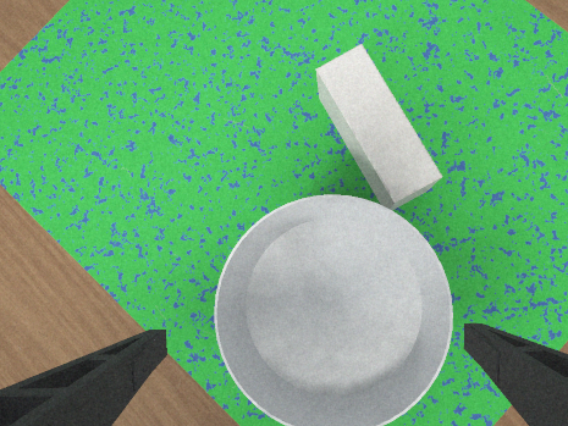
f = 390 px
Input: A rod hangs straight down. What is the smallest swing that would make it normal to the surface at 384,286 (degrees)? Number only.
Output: 0
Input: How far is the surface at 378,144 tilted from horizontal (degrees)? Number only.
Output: 0
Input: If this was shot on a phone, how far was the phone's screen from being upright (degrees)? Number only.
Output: 78
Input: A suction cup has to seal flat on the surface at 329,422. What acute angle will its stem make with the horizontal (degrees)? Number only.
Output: 4
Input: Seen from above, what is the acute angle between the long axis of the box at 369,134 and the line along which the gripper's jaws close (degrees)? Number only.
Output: 62
